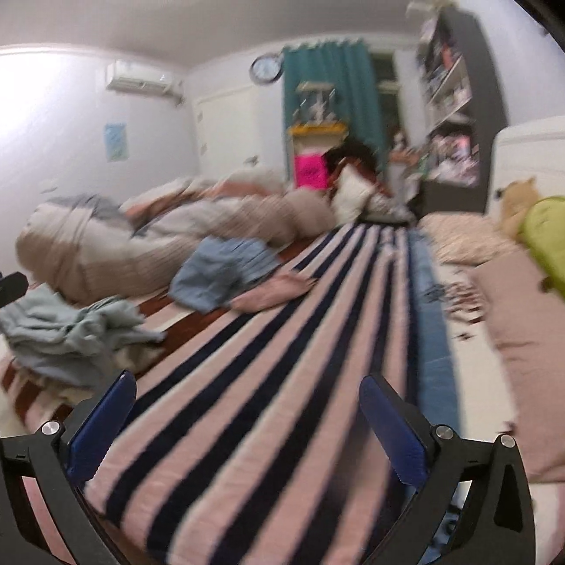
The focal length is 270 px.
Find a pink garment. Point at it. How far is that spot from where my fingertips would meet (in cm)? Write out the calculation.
Where the fingertips would meet: pixel (247, 370), depth ≈ 12.9 cm
Pink garment: pixel (284, 287), depth ≈ 60.7 cm
Forward = object depth - fingertip depth = 60.7 - 12.9 = 47.8 cm
Right of the fingertips ≈ 8.8 cm
Down from the fingertips ≈ -5.7 cm
Straight-line distance = √(forward² + right² + down²) = √(47.8² + 8.8² + (-5.7)²) = 48.9 cm
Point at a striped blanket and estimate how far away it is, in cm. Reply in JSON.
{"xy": [247, 453], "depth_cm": 26.5}
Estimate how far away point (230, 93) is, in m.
2.72
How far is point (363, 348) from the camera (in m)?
0.42
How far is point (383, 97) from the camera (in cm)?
203.0
